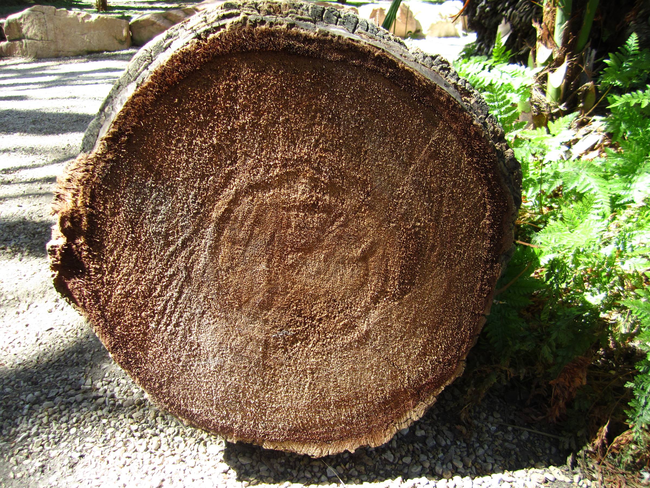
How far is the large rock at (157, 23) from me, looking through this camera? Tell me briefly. I'd say 259.9 cm.
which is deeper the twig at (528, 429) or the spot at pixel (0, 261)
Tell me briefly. The spot at pixel (0, 261) is further away.
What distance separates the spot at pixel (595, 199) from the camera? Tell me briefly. Looks like 57.5 cm.
